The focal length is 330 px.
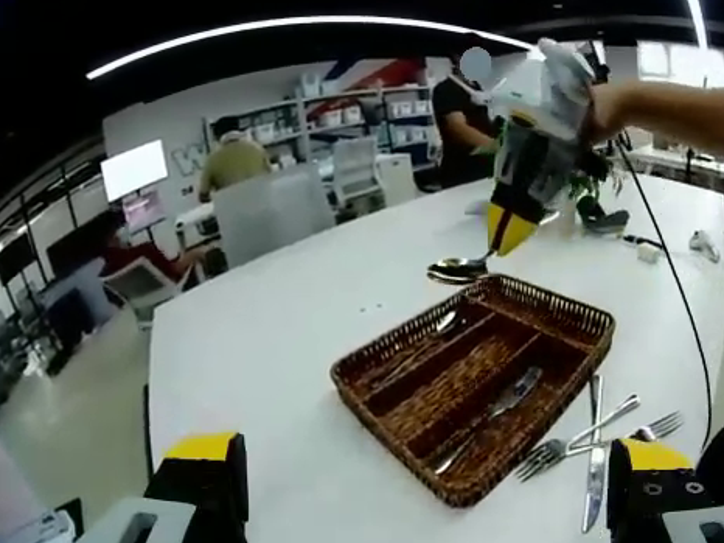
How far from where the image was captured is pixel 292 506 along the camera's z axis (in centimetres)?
30.2

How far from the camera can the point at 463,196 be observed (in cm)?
129.5

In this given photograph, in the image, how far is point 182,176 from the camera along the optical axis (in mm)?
4768

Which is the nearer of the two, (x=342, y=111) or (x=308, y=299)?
(x=308, y=299)

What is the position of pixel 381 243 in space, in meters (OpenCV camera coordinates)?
(0.057, -0.082, 0.973)

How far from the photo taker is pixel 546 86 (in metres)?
0.186

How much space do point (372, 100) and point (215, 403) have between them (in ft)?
13.038

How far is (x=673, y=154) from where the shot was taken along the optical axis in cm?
212.2

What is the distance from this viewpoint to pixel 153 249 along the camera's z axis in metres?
1.708

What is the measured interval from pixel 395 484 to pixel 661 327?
1.612 ft

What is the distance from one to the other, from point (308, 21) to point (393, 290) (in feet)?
12.560

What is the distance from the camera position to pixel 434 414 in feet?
1.247

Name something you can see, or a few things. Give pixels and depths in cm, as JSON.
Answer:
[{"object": "table", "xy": [289, 346], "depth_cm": 60.1}, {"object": "tray", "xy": [572, 316], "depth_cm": 44.3}, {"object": "knife", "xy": [595, 455], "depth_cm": 25.1}]

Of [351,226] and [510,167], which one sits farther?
[351,226]

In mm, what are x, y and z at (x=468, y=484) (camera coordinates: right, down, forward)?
(87, 194, 241)

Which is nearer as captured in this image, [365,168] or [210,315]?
[210,315]

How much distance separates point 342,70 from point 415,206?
5.173m

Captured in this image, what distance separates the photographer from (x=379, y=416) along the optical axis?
15.64 inches
